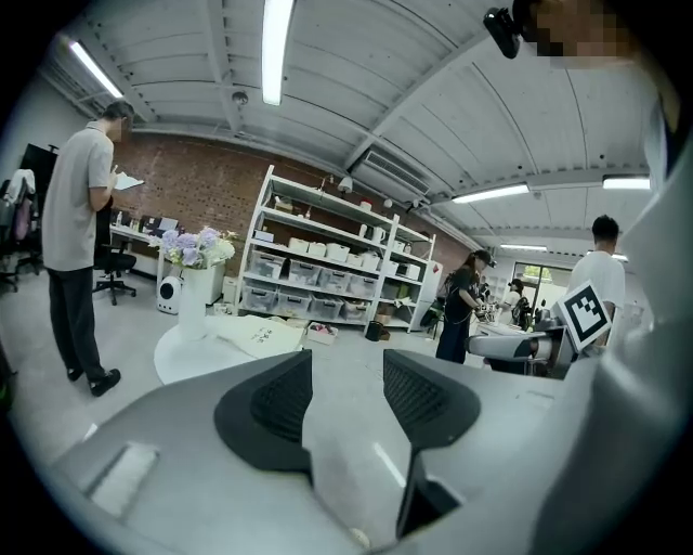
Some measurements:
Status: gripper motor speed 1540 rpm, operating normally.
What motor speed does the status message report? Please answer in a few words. 1540 rpm
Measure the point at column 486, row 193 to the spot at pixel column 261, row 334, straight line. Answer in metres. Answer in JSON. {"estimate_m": 2.97}
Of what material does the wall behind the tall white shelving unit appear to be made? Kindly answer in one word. Brick
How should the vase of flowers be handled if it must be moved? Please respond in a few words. Grip the vase gently, keeping it upright.
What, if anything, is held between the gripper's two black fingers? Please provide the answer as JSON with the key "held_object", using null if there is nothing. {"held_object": null}
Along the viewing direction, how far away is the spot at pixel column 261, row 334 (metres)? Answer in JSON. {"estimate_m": 0.57}
